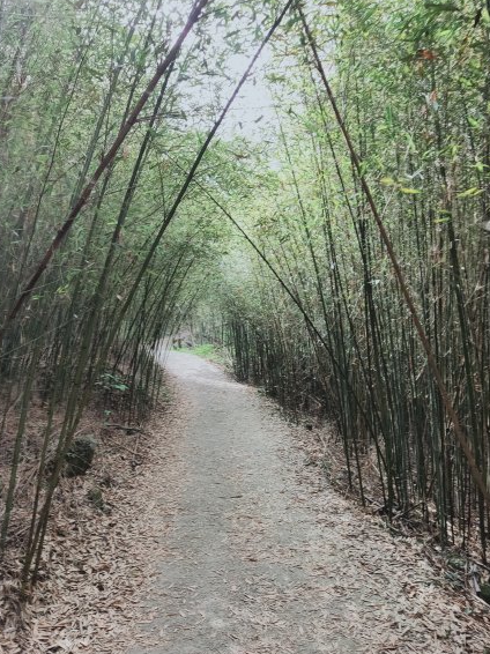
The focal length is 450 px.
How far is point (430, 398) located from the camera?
269cm

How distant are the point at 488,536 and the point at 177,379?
823cm

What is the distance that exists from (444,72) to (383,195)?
0.85 metres

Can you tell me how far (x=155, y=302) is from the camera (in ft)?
19.3

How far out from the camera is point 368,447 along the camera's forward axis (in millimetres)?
4117

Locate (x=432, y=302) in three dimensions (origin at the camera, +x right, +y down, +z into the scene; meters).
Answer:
(1.04, -0.14, 2.50)

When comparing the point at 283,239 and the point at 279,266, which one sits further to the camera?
the point at 279,266

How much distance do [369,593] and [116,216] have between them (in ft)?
8.71

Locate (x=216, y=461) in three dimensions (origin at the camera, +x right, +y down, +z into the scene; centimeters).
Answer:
(-30, 142, 473)

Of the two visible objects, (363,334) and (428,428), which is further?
(363,334)

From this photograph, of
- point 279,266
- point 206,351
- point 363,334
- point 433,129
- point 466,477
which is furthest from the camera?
point 206,351

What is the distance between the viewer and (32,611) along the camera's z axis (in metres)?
2.12

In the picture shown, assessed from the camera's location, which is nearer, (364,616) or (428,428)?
(364,616)

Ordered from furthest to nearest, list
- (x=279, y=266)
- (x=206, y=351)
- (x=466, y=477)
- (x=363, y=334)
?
(x=206, y=351)
(x=279, y=266)
(x=363, y=334)
(x=466, y=477)

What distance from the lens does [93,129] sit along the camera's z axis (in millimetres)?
2643

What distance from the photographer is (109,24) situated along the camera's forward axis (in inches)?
84.4

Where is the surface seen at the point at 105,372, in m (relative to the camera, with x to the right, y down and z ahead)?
(-1.67, 0.55, 5.41)

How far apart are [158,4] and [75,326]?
9.08 ft

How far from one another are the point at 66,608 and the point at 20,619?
0.25 m

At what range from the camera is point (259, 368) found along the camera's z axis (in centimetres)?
1144

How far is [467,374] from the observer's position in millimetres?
2231

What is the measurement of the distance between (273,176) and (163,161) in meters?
1.31

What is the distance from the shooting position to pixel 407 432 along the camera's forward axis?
3374 mm
